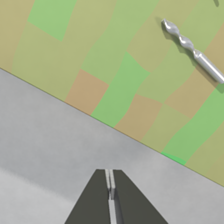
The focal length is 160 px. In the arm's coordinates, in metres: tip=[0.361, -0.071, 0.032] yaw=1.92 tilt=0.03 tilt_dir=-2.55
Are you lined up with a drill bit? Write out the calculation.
Drill bit: pixel (195, 52)
Going straight down, the gripper lands at: (102, 113)
Error right in the image: about 0.109 m
Error up in the image: about 0.081 m
Image right, in the arm's axes = (cos(yaw), sin(yaw)) = (cos(1.92), sin(1.92)) = (-0.342, 0.940)
Image up, in the arm's axes = (-sin(yaw), cos(yaw)) = (-0.940, -0.342)
Move = error right * image right + error up * image up = 0.109 * (-0.342, 0.940) + 0.081 * (-0.940, -0.342) = (-0.113, 0.075) m
Target = tip + move = (0.361, -0.071) + (-0.113, 0.075) = (0.248, 0.004) m
Distance to move = sqrt((-0.113)^2 + 0.075^2) = 0.136 m
Lined up (within 0.02 m)? 0.136 >= 0.02, so no
